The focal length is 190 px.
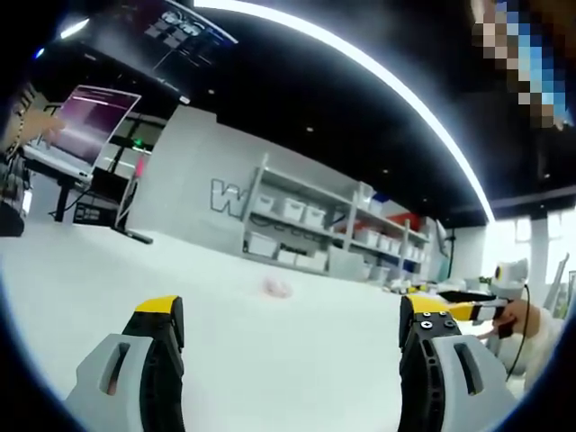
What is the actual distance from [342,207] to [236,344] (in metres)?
3.16

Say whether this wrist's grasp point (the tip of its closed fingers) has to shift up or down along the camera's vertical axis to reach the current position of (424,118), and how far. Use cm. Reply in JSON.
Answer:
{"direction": "up", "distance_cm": 114.1}

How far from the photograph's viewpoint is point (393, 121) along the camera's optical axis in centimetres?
220.2

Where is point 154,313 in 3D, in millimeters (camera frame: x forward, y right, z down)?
(72, -73, 52)

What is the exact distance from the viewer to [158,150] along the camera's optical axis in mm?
2279

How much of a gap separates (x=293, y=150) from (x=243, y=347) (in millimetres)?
3550

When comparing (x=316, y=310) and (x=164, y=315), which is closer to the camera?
(x=164, y=315)

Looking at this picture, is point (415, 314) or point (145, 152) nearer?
point (415, 314)

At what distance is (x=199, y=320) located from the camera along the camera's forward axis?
0.648 feet

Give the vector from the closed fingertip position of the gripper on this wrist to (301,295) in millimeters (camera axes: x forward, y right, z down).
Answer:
(424, 34, 194)

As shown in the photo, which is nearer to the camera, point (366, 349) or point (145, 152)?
point (366, 349)

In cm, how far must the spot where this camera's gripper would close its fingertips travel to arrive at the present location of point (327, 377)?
12.4

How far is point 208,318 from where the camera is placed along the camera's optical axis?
21.6 cm

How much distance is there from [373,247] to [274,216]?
1.81m

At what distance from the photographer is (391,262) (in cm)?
344.9

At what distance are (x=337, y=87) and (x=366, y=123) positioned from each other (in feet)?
2.43

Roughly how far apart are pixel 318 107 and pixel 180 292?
279.5 centimetres

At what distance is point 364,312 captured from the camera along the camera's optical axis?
0.47m

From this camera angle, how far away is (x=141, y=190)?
2126 mm

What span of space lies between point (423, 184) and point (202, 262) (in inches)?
162.12

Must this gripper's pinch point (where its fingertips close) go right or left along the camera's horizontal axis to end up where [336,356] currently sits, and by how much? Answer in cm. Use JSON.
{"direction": "right", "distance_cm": 6.1}

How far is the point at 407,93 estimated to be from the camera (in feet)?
4.42

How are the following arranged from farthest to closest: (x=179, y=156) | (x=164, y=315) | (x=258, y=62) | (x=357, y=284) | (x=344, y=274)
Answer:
(x=179, y=156) > (x=258, y=62) > (x=344, y=274) > (x=357, y=284) > (x=164, y=315)

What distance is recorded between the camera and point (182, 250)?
65.8 cm

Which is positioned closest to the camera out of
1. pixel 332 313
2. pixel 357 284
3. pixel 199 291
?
pixel 199 291

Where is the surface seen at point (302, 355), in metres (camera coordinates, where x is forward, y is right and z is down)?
(0.186, 0.014, 0.169)

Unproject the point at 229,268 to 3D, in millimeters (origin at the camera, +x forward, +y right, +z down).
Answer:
(657, -224, 194)
